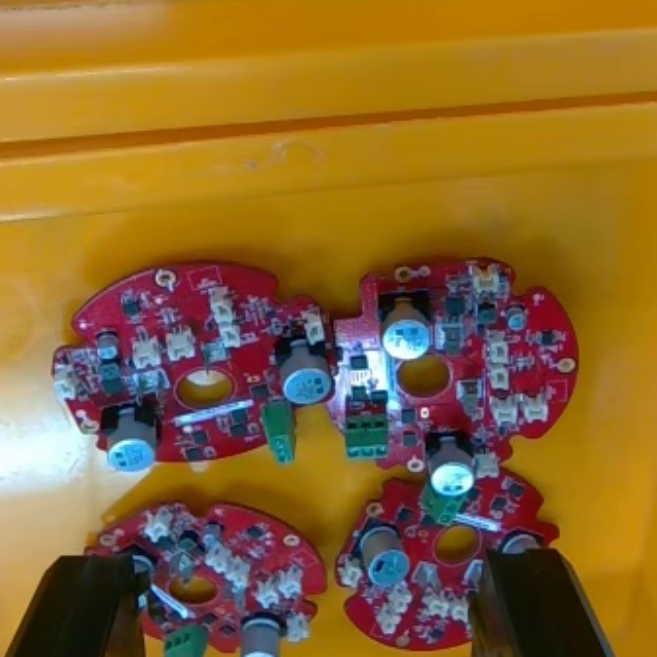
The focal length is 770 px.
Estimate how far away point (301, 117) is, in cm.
16.8
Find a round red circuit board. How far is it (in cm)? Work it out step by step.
Pixel: (158, 340)
Edges: (53, 362), (330, 362)
Apparent size = 330 − 53 = 277 px
Real size ≈ 8.9 cm
Distance = focal length × real size / apparent size = 770 × 8.9 / 277 = 24.7 cm
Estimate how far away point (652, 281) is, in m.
0.275
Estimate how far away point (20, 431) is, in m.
0.269
